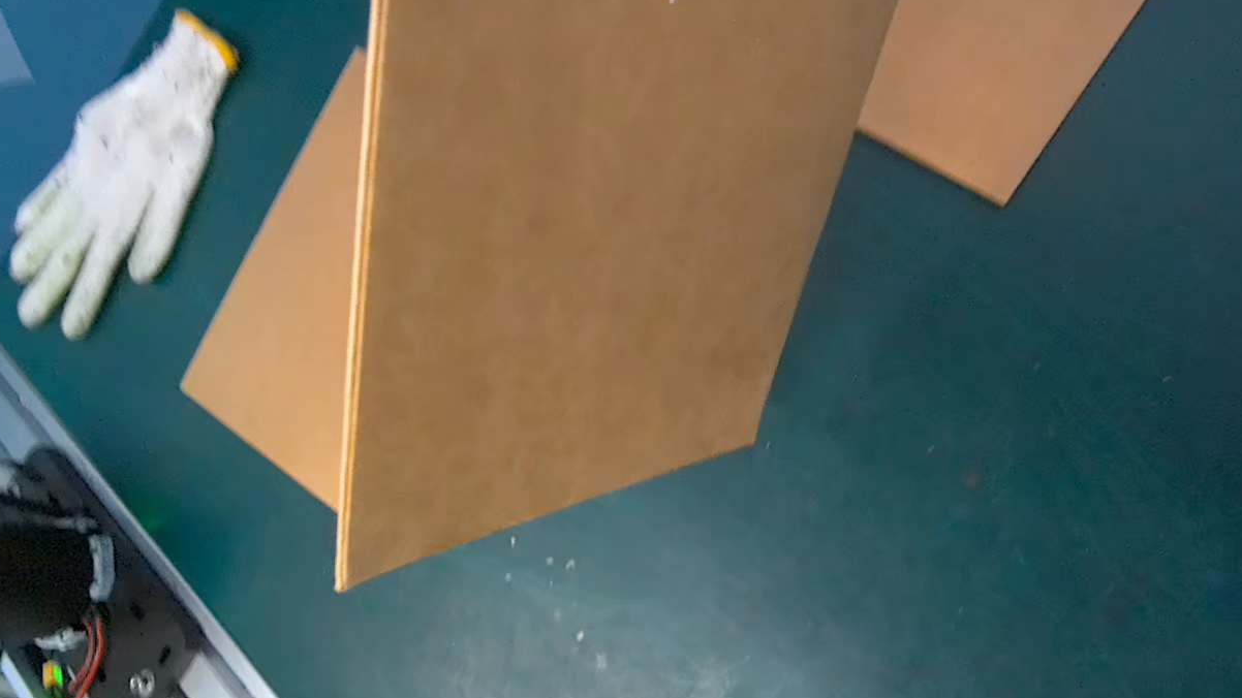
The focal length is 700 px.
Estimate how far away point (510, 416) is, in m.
0.182
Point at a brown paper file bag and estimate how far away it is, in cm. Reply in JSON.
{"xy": [577, 207], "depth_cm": 16.8}
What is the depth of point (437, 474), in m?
0.169
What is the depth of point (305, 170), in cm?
45.8
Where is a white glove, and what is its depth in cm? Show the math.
Location: (120, 175)
Edge pixels: (34, 328), (220, 34)
Size in the image = √((220 − 34)² + (328 − 34)²) = 348 px
Real size ≈ 24.1 cm
Depth = focal length × real size / size in the image = 700 × 24.1 / 348 = 48.5 cm
